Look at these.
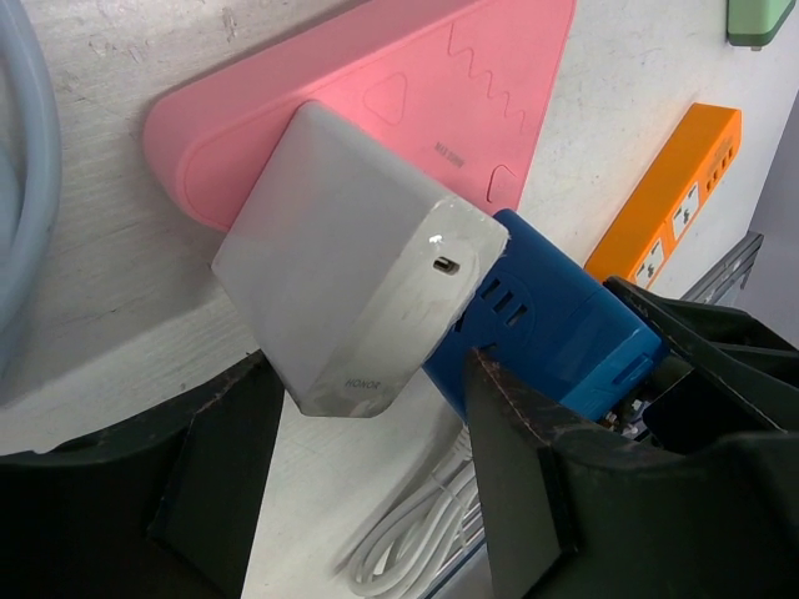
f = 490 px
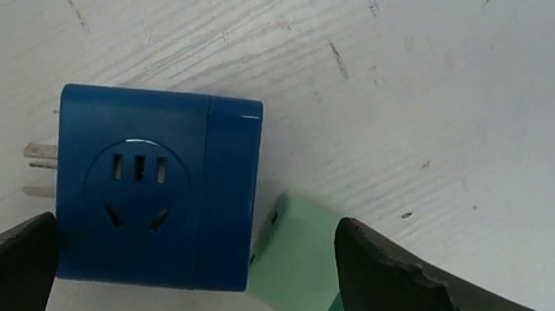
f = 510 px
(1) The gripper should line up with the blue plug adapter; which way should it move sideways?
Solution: left
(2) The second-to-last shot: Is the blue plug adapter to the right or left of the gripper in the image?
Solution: right
